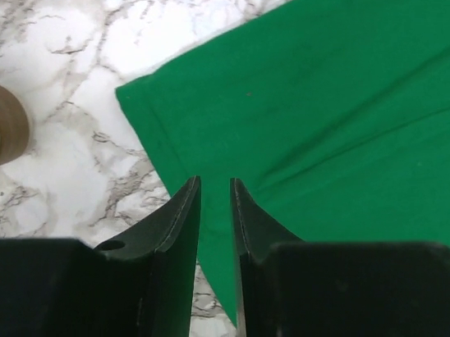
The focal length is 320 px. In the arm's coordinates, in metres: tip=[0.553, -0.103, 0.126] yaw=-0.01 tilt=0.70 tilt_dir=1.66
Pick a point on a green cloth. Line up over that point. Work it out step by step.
Green cloth: at (344, 102)
Going straight down, the gripper lands at: (231, 146)
Offset right in the picture ≈ 0.082 m
Offset up in the picture ≈ 0.033 m
Picture right, in the arm's axes = (cos(yaw), sin(yaw)) = (cos(-0.01), sin(-0.01)) = (1.000, -0.010)
Picture up, in the arm's axes = (-sin(yaw), cos(yaw)) = (0.010, 1.000)
Move = offset right × picture right + offset up × picture up = 0.082 × (1.000, -0.010) + 0.033 × (0.010, 1.000) = (0.082, 0.032) m
Target = tip + move = (0.553, -0.103) + (0.082, 0.032) = (0.635, -0.071) m
Length of the move = √(0.082² + 0.032²) = 0.088 m
Lined up before the move (within 0.02 m)? 0.088 ≥ 0.02, so no
